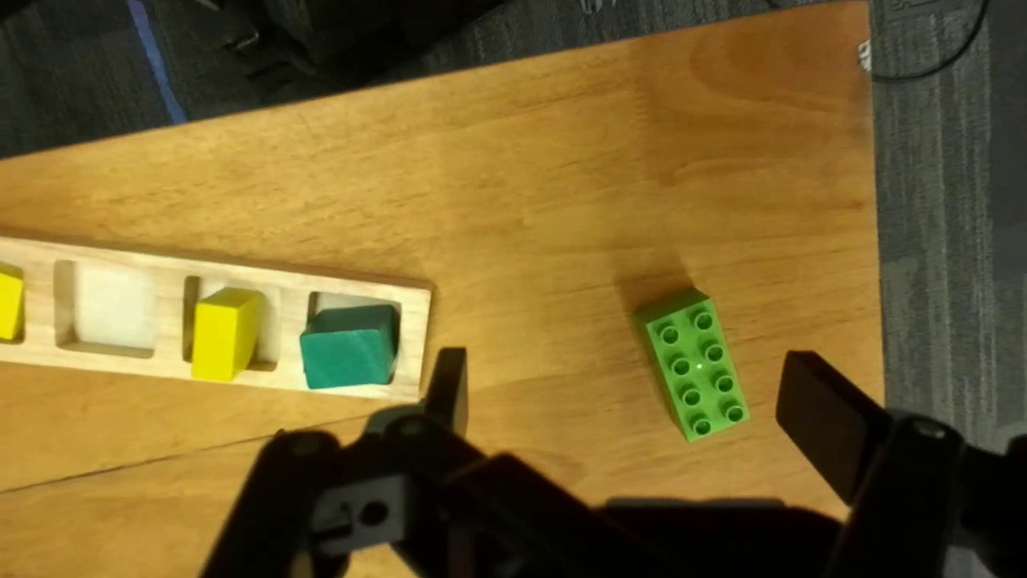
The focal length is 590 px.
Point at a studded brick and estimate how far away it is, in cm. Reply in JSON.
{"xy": [696, 374], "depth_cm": 26.5}
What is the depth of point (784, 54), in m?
0.256
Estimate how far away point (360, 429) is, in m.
0.281
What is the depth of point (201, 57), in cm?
102.2
